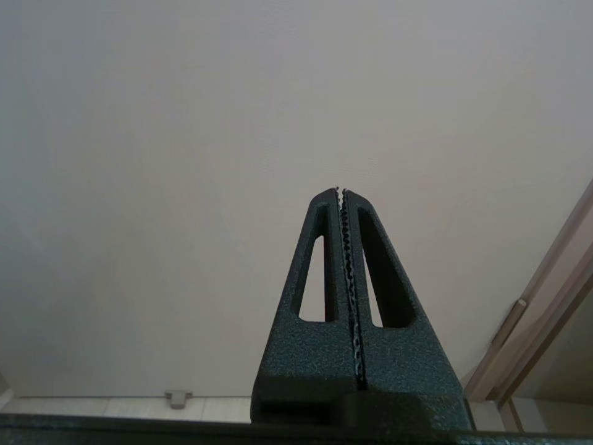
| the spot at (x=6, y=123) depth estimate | 455 millimeters |
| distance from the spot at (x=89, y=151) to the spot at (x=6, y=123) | 91 millimeters |
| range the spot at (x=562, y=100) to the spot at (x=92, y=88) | 527 millimeters |
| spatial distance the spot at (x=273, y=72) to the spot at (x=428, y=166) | 224 millimeters |
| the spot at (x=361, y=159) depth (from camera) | 491 millimeters |
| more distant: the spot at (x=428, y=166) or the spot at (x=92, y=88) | the spot at (x=428, y=166) |
